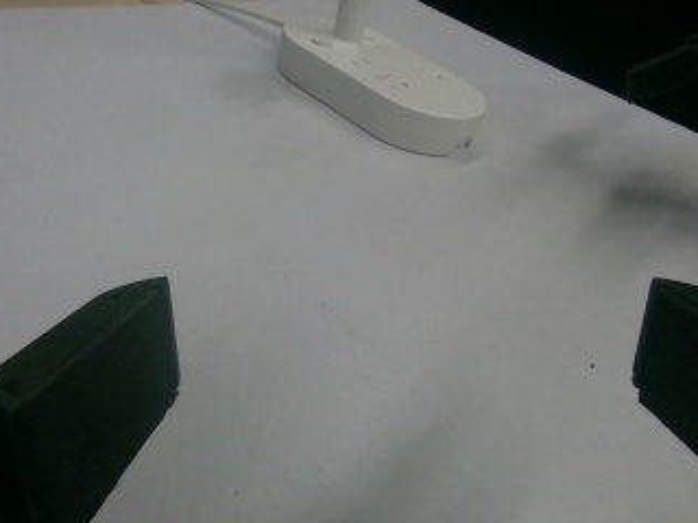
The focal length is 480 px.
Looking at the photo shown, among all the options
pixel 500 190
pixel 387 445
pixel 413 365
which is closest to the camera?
pixel 387 445

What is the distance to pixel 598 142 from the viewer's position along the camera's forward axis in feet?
1.377

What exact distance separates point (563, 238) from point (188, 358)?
9.16 inches

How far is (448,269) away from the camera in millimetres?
247

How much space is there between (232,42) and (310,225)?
0.234 m

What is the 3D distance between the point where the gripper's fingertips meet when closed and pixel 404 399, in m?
0.086

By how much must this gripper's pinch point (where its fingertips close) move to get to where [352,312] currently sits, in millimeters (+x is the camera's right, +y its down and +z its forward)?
(-11, 15, 98)

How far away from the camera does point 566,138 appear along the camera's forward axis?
40.8 centimetres

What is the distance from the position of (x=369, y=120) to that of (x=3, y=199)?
21.3 cm

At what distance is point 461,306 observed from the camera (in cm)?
23.0

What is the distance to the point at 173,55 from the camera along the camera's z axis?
1.160 ft

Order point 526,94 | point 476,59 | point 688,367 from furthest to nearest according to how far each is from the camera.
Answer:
point 476,59 > point 526,94 > point 688,367

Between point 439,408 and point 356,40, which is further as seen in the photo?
point 356,40

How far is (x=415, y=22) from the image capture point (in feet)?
1.812

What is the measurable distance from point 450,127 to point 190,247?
189 mm

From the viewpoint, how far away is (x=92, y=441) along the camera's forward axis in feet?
0.214

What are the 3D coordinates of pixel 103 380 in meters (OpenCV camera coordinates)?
(-0.035, 0.017, 0.067)

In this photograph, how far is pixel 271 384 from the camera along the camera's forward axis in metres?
0.178

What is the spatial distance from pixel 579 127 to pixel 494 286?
27.2 centimetres

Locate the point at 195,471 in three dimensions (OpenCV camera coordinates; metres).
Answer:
(-0.048, 0.066, 0.150)

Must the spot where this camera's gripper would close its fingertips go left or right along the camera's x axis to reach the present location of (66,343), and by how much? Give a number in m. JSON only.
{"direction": "left", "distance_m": 0.051}

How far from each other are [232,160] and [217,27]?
204 millimetres

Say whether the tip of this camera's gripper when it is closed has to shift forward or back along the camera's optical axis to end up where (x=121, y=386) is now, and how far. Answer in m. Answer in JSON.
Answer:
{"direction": "back", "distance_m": 0.042}

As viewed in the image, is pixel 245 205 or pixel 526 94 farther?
pixel 526 94

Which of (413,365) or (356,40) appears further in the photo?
(356,40)

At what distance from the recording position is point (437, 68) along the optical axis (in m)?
0.374

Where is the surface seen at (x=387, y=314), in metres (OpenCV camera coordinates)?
(0.018, 0.024, 0.215)
